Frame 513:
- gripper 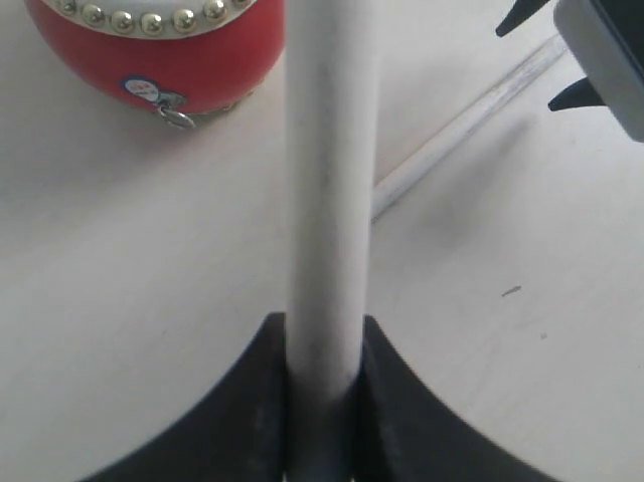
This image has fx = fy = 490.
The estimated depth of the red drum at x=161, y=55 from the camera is 227 mm.
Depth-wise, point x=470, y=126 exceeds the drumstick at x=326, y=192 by 256 mm.
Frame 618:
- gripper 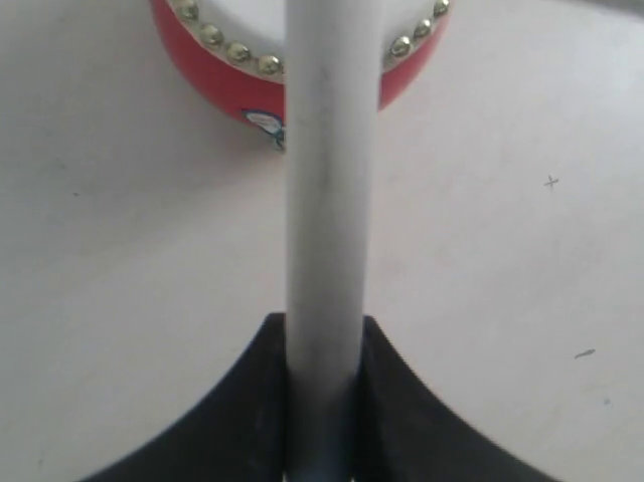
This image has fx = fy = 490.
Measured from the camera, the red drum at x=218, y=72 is 208 mm away.
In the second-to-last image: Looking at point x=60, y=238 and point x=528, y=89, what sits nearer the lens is point x=60, y=238.
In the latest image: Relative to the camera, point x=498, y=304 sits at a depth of 302 mm.
